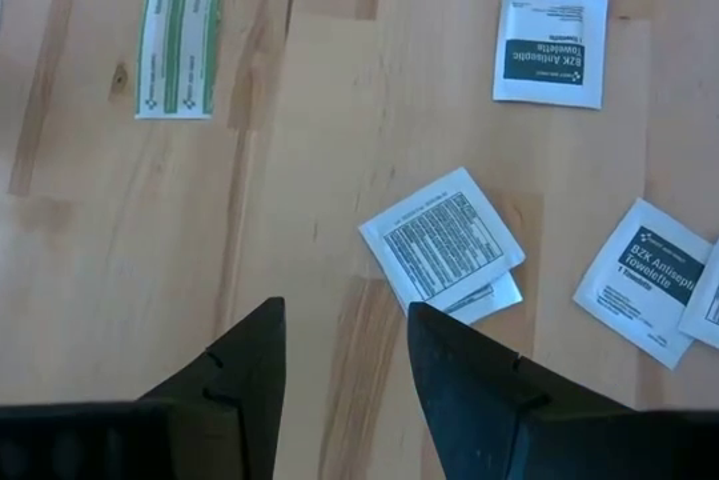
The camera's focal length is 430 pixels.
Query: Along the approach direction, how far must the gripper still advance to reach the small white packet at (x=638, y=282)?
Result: 0.074m
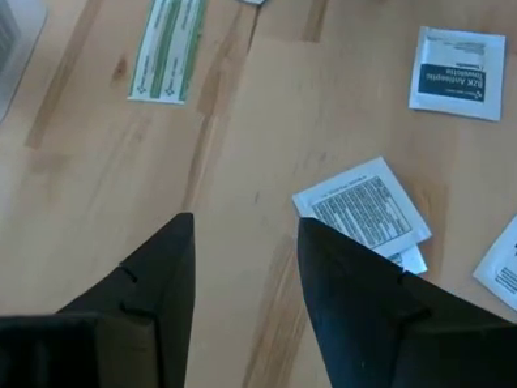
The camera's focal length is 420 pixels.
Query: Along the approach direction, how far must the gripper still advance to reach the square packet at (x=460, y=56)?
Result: 0.165m
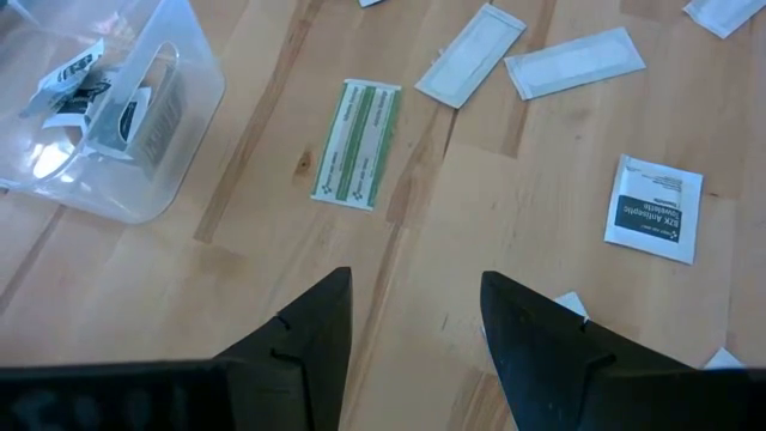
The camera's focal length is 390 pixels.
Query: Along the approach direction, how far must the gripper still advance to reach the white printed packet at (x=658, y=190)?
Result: 0.127m
